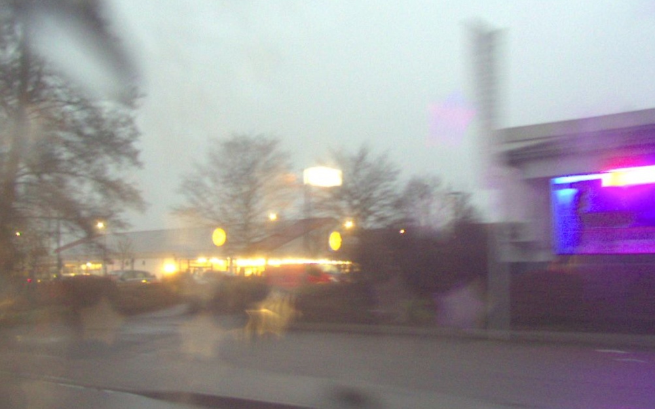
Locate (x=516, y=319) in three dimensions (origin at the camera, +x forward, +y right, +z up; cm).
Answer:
(1317, 364, -219)

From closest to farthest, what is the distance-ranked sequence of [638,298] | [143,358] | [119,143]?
[143,358] → [638,298] → [119,143]

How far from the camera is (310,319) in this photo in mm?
15830

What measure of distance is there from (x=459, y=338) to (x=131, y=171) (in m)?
18.2

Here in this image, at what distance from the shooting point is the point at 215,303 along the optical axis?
23184 mm

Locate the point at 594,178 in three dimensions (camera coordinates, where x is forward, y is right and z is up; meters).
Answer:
(14.33, 5.39, 0.48)

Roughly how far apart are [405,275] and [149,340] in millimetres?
6041

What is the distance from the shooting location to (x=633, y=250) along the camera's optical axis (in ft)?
49.6

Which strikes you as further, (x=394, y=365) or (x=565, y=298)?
(x=565, y=298)

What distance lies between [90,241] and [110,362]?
996 centimetres

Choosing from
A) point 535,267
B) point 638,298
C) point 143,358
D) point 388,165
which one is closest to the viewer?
point 143,358

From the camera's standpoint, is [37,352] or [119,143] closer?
[37,352]

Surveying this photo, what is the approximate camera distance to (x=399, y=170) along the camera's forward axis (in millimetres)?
33951

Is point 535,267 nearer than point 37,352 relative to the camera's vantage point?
No

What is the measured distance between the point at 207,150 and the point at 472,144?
19004 millimetres

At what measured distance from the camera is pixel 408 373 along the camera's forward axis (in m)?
9.86

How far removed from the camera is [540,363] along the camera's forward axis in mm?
10412

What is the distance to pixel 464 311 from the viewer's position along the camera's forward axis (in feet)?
45.6

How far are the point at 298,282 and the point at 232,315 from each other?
37.6ft

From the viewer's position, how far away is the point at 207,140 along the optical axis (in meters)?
30.5

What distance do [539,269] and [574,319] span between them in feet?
9.98

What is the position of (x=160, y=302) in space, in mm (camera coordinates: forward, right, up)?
(24251, -6407, -3614)

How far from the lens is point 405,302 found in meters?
15.1
